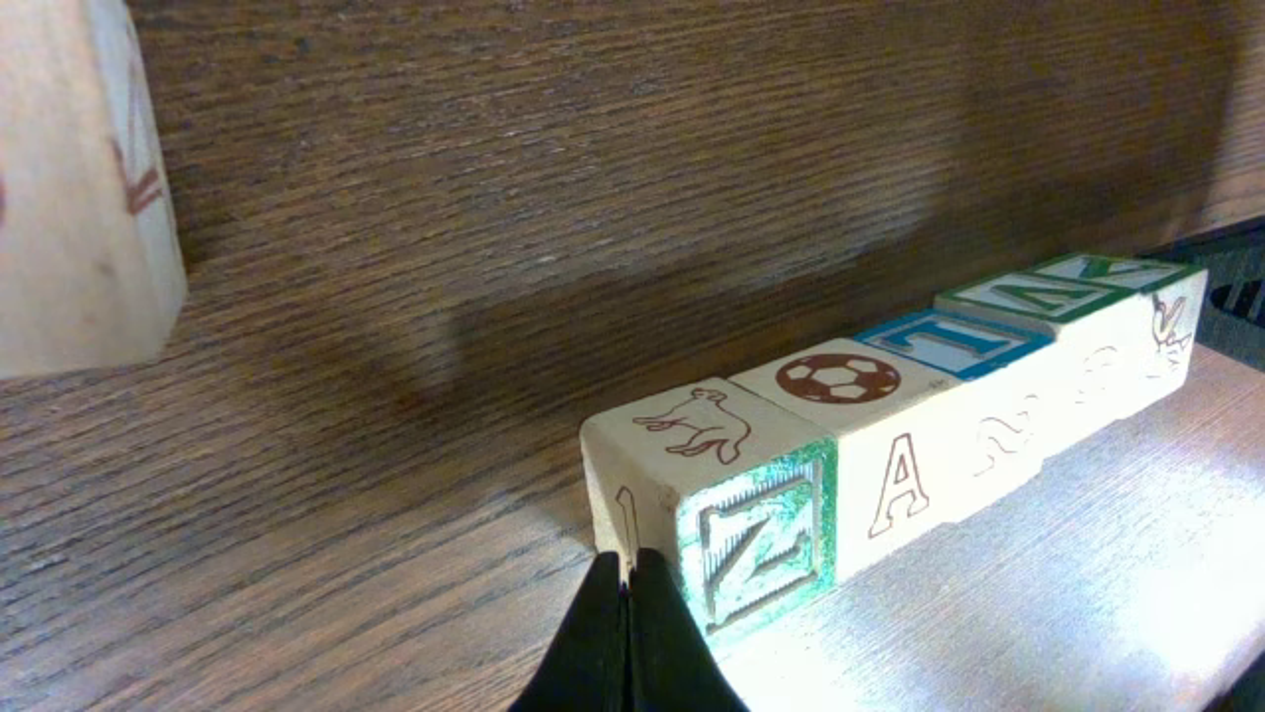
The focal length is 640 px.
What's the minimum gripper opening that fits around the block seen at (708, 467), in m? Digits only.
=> 0.041
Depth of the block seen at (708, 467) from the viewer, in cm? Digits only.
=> 9.4
